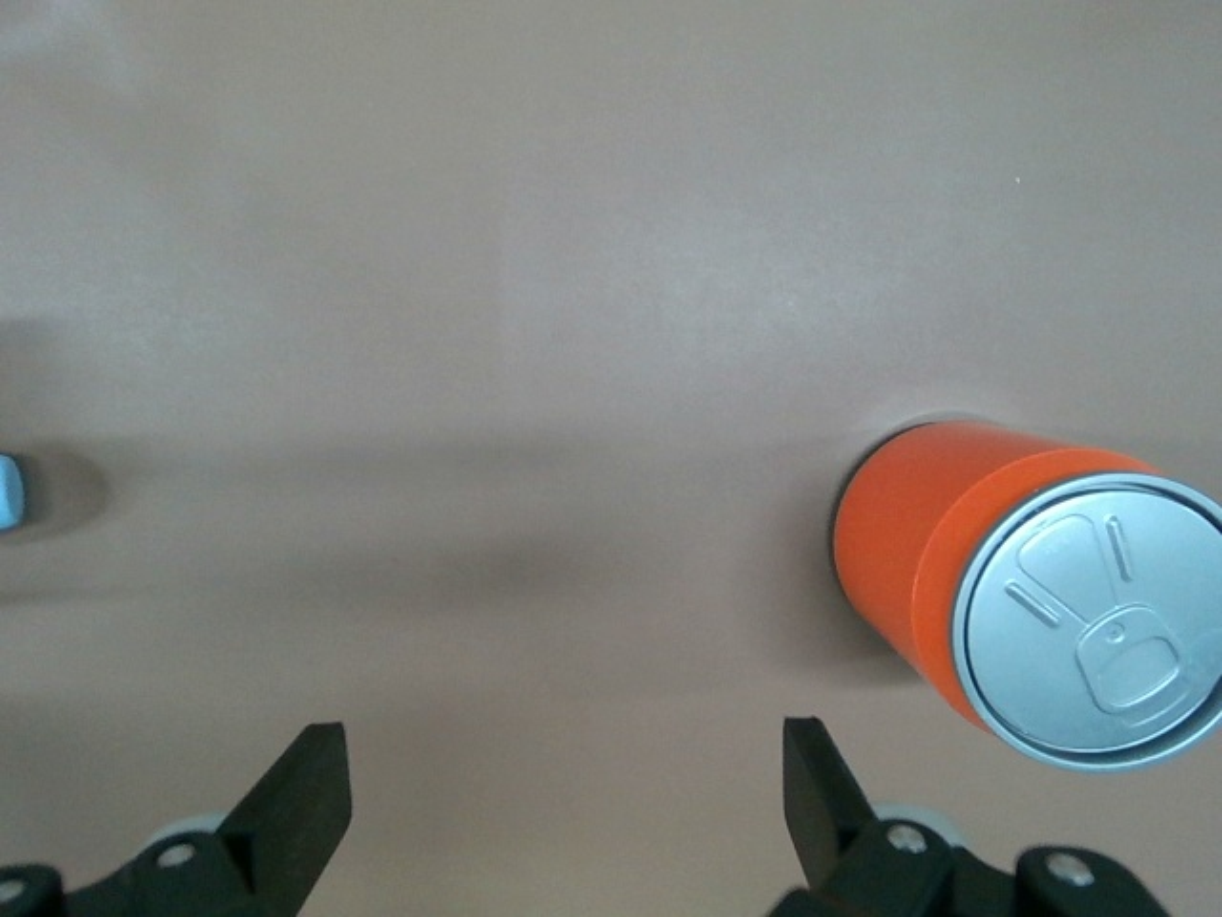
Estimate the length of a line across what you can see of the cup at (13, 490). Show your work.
Real size ~ 5.8 cm
Opposite edges: (13, 455), (13, 530)
Size in the image = 530 - 455 = 75 px
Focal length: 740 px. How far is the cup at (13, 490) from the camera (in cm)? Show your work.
Depth = focal length * real size / size in the image = 740 * 5.8 / 75 = 57.2 cm
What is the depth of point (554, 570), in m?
0.59
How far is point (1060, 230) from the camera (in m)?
0.55
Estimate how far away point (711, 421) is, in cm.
57.3
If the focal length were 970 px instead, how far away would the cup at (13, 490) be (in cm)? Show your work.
Depth = focal length * real size / size in the image = 970 * 5.8 / 75 = 75.0 cm
